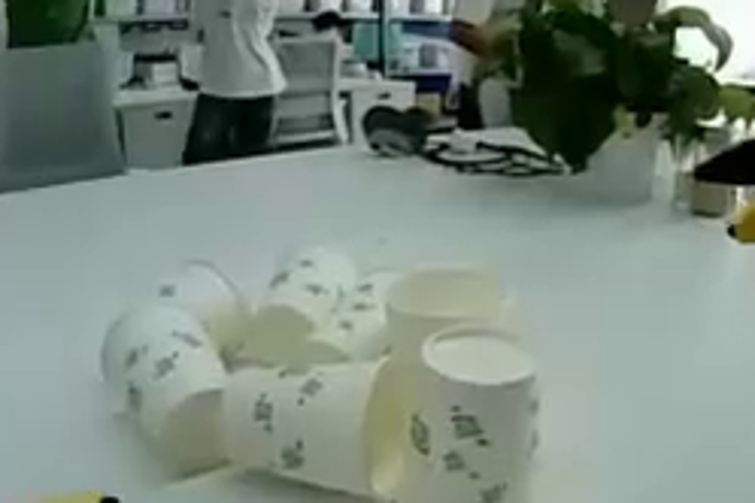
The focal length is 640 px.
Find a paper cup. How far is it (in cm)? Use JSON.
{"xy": [474, 410], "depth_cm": 25.1}
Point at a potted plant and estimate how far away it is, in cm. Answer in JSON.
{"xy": [604, 86], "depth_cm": 81.0}
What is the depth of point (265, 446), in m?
0.283
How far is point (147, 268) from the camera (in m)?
0.591
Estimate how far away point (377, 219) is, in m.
0.793
